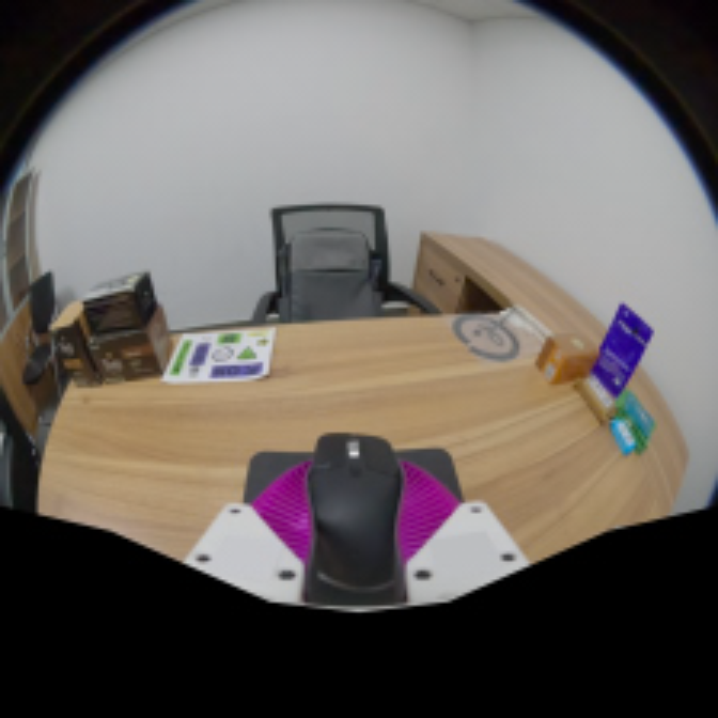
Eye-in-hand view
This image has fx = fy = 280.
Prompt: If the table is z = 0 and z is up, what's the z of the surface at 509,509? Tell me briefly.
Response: Its height is 0mm.

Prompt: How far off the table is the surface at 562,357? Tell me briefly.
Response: Its height is 67mm.

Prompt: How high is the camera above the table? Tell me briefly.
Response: It's 308mm up.

